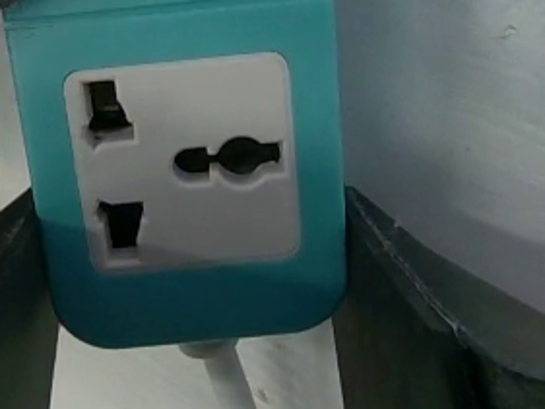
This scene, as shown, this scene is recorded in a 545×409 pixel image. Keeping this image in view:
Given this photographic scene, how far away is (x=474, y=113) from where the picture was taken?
135 mm

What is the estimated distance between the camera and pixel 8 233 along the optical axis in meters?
0.11

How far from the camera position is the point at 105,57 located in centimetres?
10.8

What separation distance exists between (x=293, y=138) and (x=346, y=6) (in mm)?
39

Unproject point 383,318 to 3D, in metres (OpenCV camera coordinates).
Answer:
(0.015, 0.015, 0.109)

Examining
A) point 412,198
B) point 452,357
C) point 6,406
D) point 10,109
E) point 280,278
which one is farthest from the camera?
point 10,109

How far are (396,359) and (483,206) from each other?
0.154 ft

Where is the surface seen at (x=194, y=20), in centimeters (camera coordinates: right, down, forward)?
(-1.1, -2.6, 10.7)

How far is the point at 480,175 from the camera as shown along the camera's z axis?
0.14m

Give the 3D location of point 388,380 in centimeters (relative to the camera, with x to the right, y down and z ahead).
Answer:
(1.5, 2.3, 10.8)

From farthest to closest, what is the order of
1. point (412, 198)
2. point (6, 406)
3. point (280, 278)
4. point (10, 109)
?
point (10, 109)
point (412, 198)
point (280, 278)
point (6, 406)

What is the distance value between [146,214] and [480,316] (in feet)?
0.17

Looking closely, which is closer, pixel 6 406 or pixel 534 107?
pixel 6 406

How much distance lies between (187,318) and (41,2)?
2.17 inches

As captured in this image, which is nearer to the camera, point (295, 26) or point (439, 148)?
point (295, 26)

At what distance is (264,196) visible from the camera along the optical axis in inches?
4.67

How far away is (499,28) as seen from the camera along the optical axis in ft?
0.42

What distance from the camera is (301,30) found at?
0.356 ft

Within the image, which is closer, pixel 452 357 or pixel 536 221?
pixel 452 357

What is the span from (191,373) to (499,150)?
3.84 inches

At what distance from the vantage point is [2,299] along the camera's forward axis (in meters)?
0.10

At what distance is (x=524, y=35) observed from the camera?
126mm
